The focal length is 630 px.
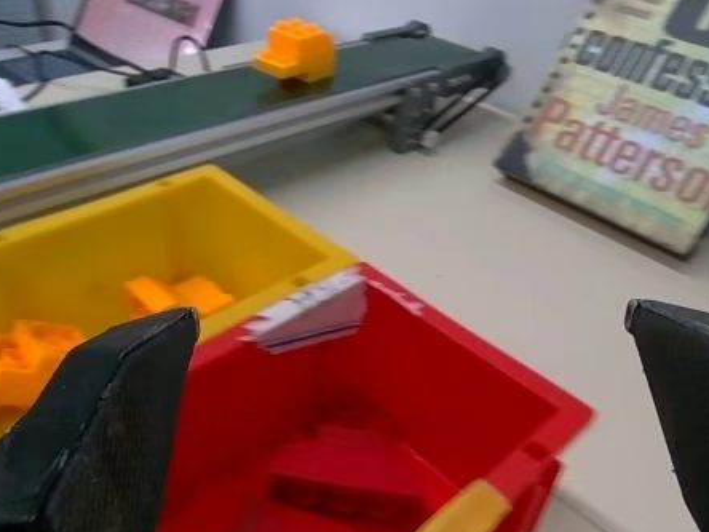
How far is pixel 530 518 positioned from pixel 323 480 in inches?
3.05

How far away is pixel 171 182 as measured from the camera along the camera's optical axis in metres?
0.332

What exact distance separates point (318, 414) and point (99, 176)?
192mm

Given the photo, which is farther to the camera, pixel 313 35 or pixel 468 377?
pixel 313 35

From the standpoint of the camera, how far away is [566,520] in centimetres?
27.7

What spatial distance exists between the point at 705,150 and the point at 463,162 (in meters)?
0.197

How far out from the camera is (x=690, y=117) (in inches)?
18.19

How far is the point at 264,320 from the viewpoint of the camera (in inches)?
9.66

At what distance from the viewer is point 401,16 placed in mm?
743

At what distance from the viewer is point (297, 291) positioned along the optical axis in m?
0.264

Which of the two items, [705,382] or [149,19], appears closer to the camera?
[705,382]

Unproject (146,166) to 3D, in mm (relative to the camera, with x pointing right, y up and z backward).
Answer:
(-128, 61, -385)

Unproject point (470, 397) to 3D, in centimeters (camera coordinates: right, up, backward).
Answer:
(4.7, -5.3, -25.6)

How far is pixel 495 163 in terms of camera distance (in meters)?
0.536

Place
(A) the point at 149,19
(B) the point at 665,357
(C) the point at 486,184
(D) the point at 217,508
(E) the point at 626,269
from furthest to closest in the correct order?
(A) the point at 149,19 → (C) the point at 486,184 → (E) the point at 626,269 → (D) the point at 217,508 → (B) the point at 665,357

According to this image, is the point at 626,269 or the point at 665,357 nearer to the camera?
the point at 665,357

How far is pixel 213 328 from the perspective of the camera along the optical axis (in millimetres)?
240

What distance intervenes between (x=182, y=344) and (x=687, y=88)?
19.08 inches

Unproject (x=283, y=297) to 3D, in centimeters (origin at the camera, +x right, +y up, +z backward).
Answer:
(-2.9, -1.3, -25.9)

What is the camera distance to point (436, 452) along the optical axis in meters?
0.280

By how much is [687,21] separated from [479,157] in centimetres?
19.5

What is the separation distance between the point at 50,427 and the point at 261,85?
0.455m

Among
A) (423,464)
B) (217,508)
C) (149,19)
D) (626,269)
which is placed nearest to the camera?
(217,508)
